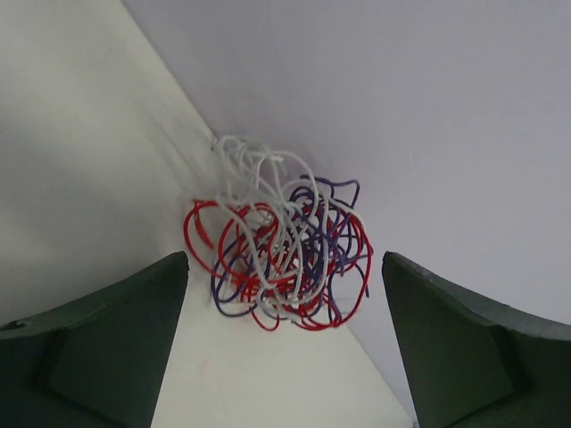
**Question:** More than 20 cm between the camera and the point at (99, 129)? (Y/N)
**Answer:** N

**Question:** More than 10 cm between the camera and the point at (62, 363)? (Y/N)
**Answer:** N

**Question:** More than 8 cm between the camera and the point at (484, 95)? (Y/N)
**Answer:** Y

